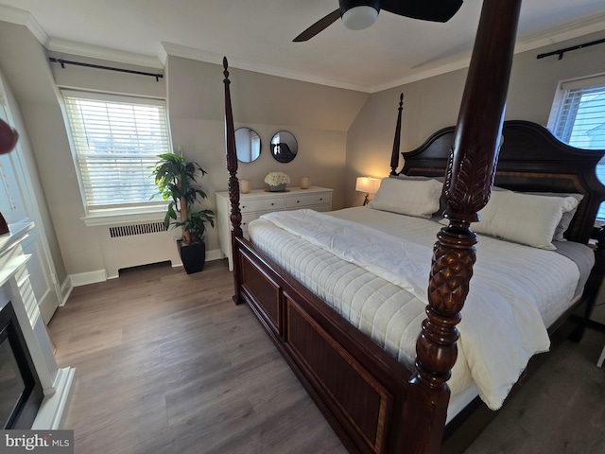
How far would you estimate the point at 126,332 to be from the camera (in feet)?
6.68

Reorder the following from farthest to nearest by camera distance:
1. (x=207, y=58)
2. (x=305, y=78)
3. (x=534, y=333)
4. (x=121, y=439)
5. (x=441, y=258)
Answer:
1. (x=305, y=78)
2. (x=207, y=58)
3. (x=121, y=439)
4. (x=534, y=333)
5. (x=441, y=258)

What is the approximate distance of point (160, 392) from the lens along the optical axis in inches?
60.7

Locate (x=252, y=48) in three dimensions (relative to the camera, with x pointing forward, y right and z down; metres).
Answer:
(2.38, -0.48, -1.72)

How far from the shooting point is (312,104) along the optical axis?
346 centimetres

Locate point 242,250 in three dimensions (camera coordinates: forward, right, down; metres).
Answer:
(2.24, -0.54, 0.21)

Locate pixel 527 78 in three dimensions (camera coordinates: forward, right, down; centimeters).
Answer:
(226, 205, -136)

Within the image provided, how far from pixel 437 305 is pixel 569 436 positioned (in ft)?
5.01

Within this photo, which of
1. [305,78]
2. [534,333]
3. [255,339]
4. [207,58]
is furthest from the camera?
[305,78]

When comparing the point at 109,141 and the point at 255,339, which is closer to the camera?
the point at 255,339

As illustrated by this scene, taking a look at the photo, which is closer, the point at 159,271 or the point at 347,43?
the point at 347,43

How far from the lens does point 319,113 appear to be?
3639 millimetres

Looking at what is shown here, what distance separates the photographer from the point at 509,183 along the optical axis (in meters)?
2.33

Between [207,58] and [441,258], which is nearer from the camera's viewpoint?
[441,258]

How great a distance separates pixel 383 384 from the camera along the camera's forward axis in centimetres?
95

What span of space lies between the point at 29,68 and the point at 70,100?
0.44 m

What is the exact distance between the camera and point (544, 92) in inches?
85.8

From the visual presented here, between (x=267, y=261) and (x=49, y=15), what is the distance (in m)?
2.45

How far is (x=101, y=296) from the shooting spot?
8.34 feet

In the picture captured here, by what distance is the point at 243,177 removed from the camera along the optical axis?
3502 millimetres

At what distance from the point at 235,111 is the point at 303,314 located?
2.73 meters

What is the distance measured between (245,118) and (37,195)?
2253mm

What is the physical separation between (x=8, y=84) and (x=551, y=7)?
4213mm
